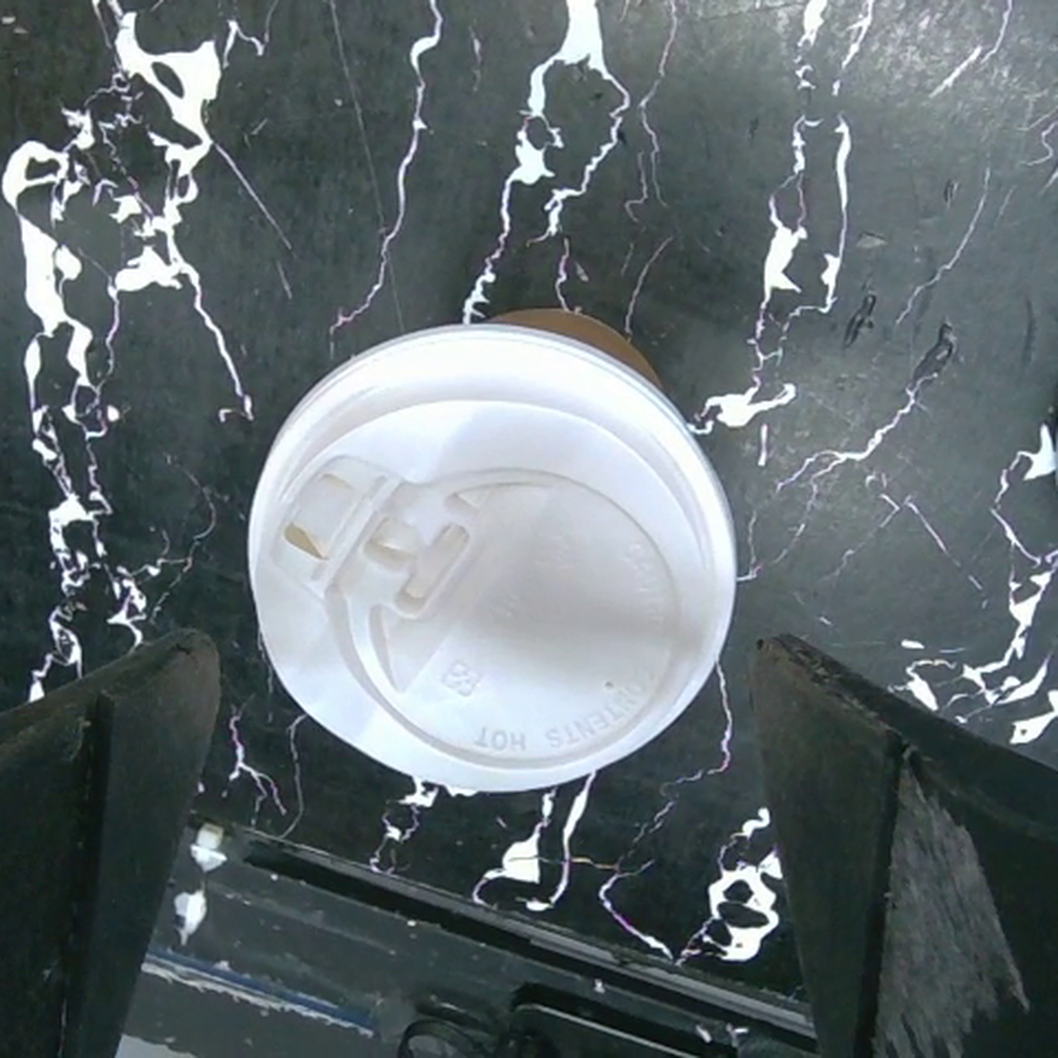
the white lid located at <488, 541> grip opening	0.084 m
